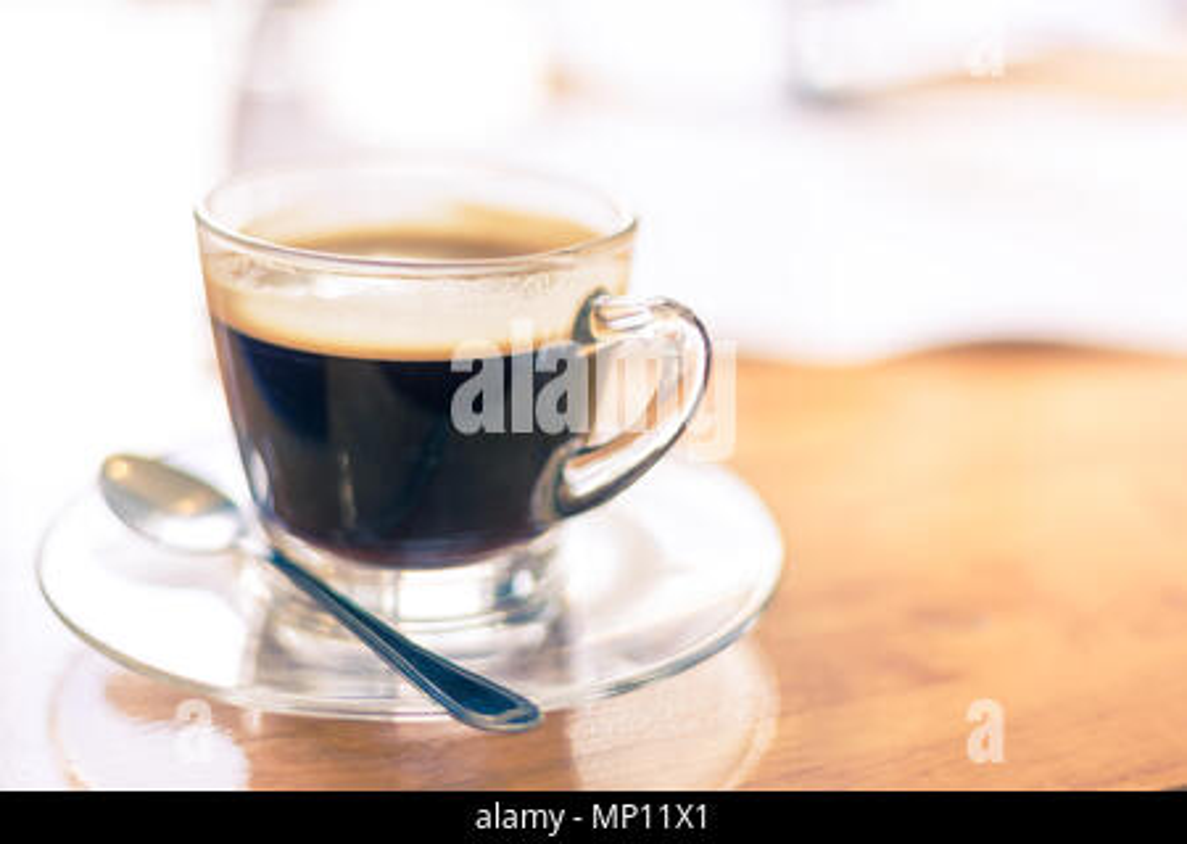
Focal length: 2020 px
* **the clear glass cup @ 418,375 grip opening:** 0.09 metres
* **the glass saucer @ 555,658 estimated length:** 0.13 metres
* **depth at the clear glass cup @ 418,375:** 0.37 metres
